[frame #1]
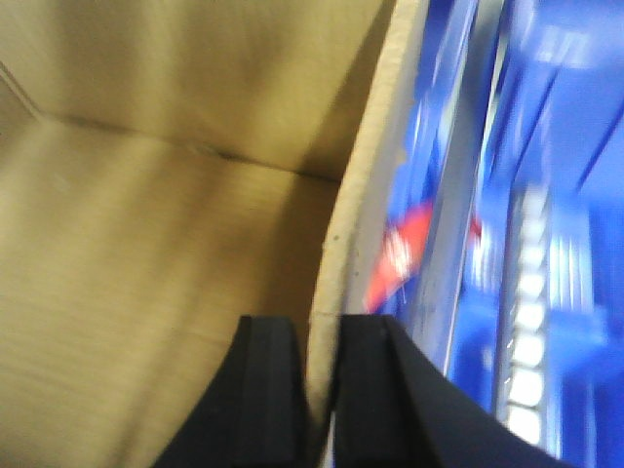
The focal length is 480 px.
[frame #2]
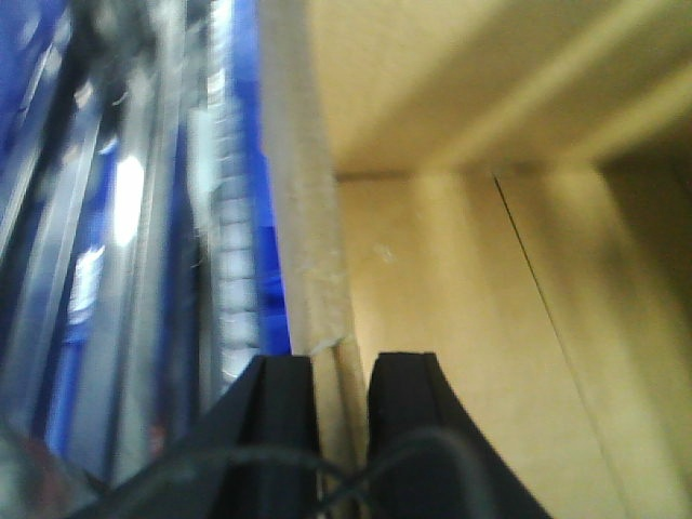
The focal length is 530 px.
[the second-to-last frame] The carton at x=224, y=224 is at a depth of 13in.
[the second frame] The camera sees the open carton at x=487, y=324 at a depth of 13in.
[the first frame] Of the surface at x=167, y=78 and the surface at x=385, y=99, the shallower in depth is the surface at x=385, y=99.
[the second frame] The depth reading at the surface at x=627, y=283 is 14in.
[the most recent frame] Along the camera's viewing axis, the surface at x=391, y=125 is 13in out.
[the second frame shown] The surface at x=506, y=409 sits 12in from the camera.
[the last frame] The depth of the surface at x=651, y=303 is 14in.
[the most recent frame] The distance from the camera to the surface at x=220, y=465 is 3in.
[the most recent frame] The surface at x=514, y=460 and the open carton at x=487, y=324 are 3in apart.
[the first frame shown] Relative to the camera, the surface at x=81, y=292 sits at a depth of 12in.
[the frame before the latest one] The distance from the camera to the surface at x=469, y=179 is 18in.
